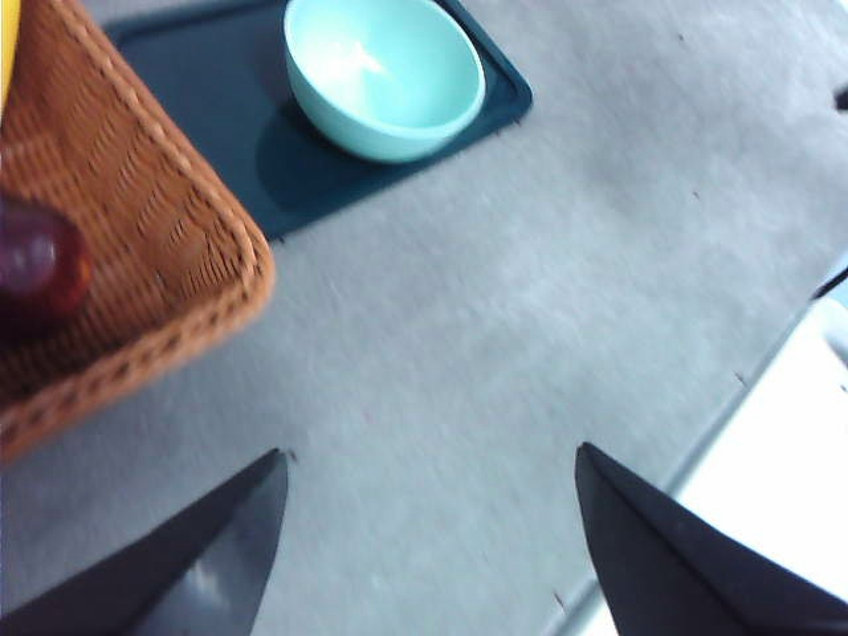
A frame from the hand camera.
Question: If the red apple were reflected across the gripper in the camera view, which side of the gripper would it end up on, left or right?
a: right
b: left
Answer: a

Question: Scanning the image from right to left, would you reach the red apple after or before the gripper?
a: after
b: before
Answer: a

